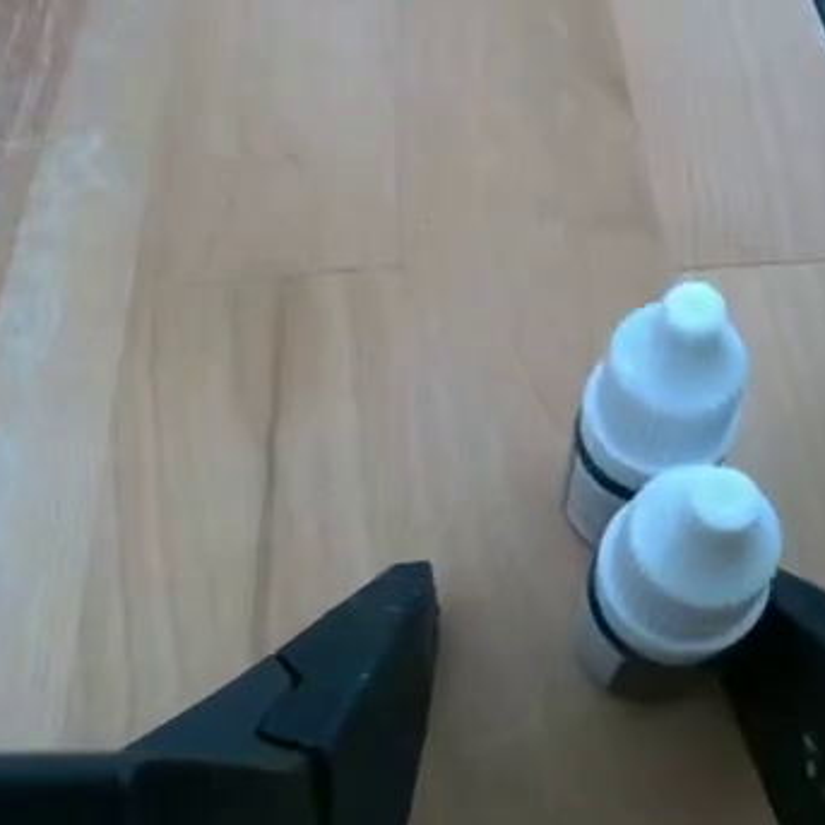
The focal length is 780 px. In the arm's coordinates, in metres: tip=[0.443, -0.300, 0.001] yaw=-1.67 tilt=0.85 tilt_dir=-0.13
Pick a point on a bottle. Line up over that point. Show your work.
Bottle: pixel (686, 564)
Where the gripper would land: (569, 578)
Error right in the picture ≈ 0.005 m
Error up in the picture ≈ -0.012 m
Picture right, in the arm's axes = (cos(yaw), sin(yaw)) = (cos(-1.67), sin(-1.67)) = (-0.099, -0.995)
Picture up, in the arm's axes = (-sin(yaw), cos(yaw)) = (0.995, -0.099)
Move = error right × picture right + error up × picture up = 0.005 × (-0.099, -0.995) + (-0.012) × (0.995, -0.099) = (-0.012, -0.004) m
Goal = tip + move = (0.443, -0.300) + (-0.012, -0.004) = (0.431, -0.304) m
Length of the move = √((-0.012)² + (-0.004)²) = 0.013 m
Lined up already (within 0.02 m)? 0.013 < 0.02, so yes
